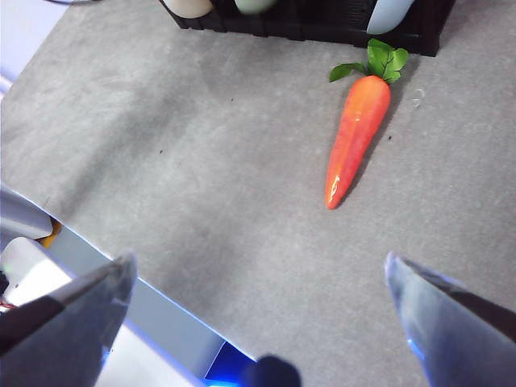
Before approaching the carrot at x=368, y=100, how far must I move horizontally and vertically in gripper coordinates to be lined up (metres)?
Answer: right: 0.104, up: 0.026
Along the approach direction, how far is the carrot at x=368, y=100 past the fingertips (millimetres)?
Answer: 257
